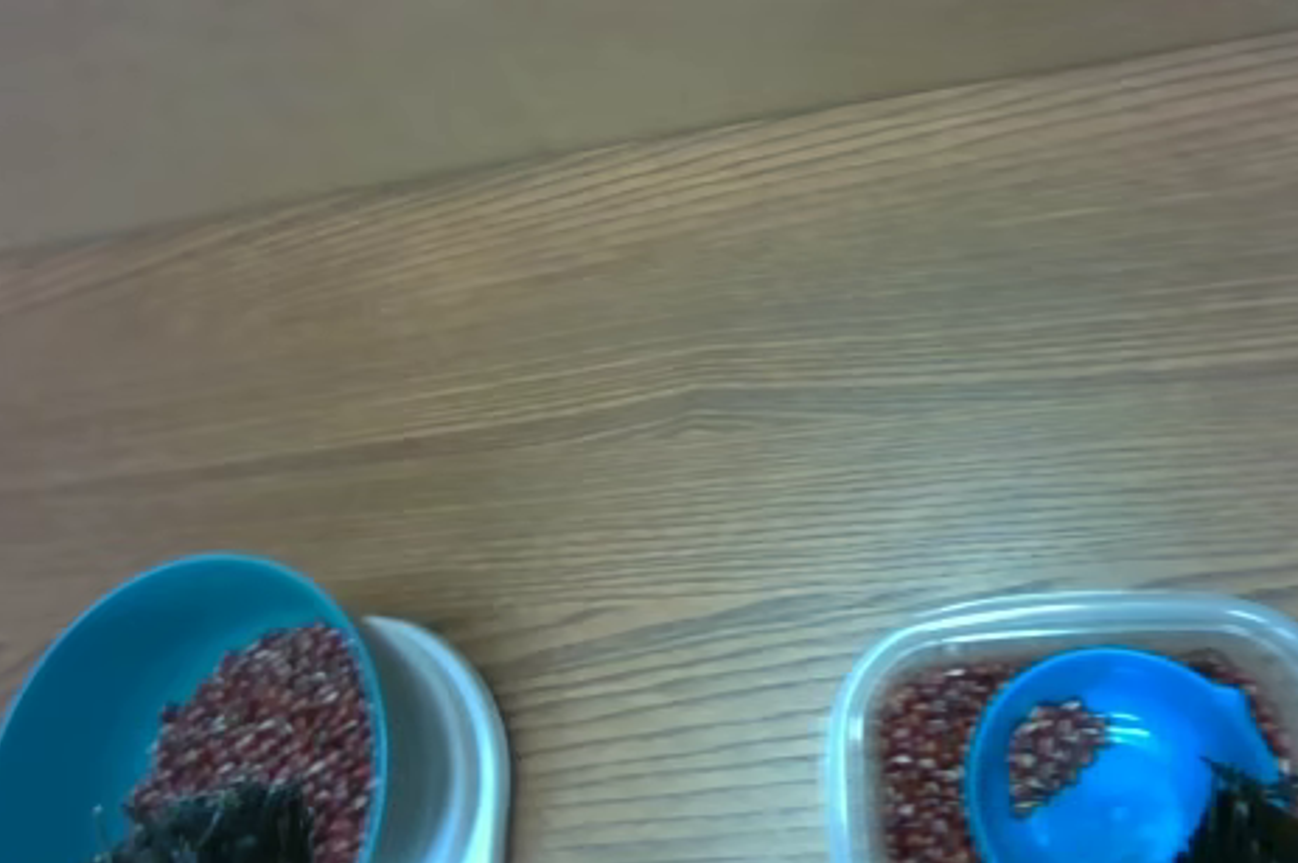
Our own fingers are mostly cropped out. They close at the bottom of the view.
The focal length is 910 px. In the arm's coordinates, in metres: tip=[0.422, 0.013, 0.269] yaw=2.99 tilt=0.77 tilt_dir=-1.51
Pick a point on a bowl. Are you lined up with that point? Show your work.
Bowl: at (49, 743)
Going straight down, the gripper lands at: (894, 815)
Error right in the picture ≈ -0.319 m
Error up in the picture ≈ 0.021 m
Picture right, in the arm's axes = (cos(yaw), sin(yaw)) = (cos(2.99), sin(2.99)) = (-0.989, 0.151)
Picture up, in the arm's axes = (-sin(yaw), cos(yaw)) = (-0.151, -0.989)
Move = error right × picture right + error up × picture up = -0.319 × (-0.989, 0.151) + 0.021 × (-0.151, -0.989) = (0.312, -0.069) m
Target = tip + move = (0.422, 0.013) + (0.312, -0.069) = (0.734, -0.056) m
Length of the move = √(0.312² + (-0.069)²) = 0.320 m
Lined up (within 0.02 m)? 0.320 ≥ 0.02, so no
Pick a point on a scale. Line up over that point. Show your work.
Scale: at (449, 813)
Going straight down, the gripper lands at: (894, 815)
Error right in the picture ≈ -0.172 m
Error up in the picture ≈ -0.002 m
Picture right, in the arm's axes = (cos(yaw), sin(yaw)) = (cos(2.99), sin(2.99)) = (-0.989, 0.151)
Picture up, in the arm's axes = (-sin(yaw), cos(yaw)) = (-0.151, -0.989)
Move = error right × picture right + error up × picture up = -0.172 × (-0.989, 0.151) + (-0.002) × (-0.151, -0.989) = (0.170, -0.024) m
Target = tip + move = (0.422, 0.013) + (0.170, -0.024) = (0.592, -0.011) m
Length of the move = √(0.170² + (-0.024)²) = 0.172 m
Lined up before moving (within 0.02 m)? 0.172 ≥ 0.02, so no
